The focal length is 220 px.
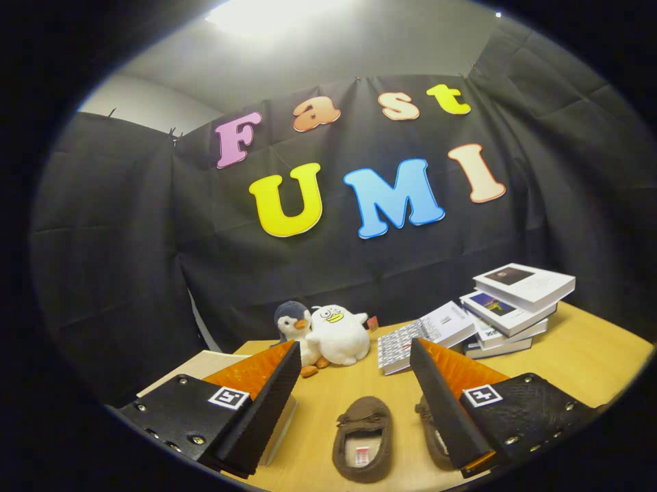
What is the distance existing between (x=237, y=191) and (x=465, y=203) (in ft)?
3.381

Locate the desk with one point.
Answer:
[583, 362]

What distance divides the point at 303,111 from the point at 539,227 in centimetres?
131.0

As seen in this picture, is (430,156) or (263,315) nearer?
(430,156)

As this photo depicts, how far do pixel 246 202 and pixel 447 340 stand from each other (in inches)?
39.59

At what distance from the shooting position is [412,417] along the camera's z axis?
26.9cm

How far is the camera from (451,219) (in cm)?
80.4

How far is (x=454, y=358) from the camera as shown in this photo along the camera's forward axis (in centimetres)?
9.6

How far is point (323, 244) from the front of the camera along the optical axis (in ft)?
3.047

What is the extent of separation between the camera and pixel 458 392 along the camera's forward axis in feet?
0.207

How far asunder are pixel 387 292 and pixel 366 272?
12.4 centimetres

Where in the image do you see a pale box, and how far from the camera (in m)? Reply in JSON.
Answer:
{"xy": [207, 362], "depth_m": 0.405}

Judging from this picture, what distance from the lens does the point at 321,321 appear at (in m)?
0.584

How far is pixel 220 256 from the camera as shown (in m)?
1.009

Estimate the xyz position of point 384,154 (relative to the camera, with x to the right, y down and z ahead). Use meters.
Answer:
(0.230, -0.454, 0.873)

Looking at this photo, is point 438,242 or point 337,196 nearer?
point 438,242

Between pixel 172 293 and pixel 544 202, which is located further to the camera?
pixel 172 293

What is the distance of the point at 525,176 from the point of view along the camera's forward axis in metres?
0.664

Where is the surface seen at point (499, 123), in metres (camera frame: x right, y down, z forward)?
(0.788, -0.708, 0.687)
